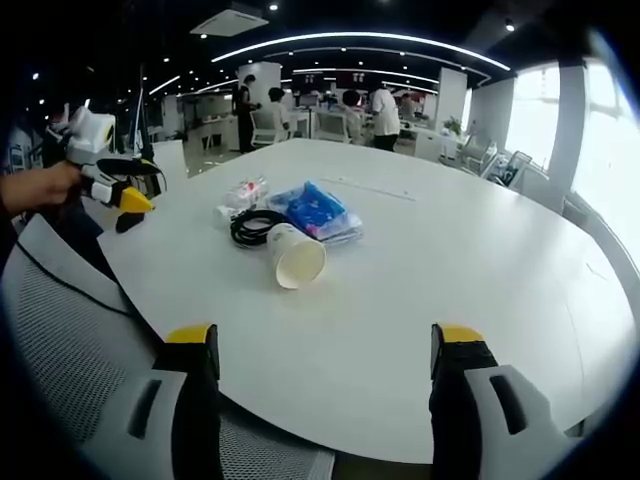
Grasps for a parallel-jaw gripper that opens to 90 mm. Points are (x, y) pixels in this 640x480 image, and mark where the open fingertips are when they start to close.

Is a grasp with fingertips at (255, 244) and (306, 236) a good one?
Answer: Yes

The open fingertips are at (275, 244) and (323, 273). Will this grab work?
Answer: No

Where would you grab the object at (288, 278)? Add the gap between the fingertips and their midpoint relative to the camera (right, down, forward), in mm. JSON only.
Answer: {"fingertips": [[264, 259], [330, 255]], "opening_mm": 88, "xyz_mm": [-34, 29, 281]}

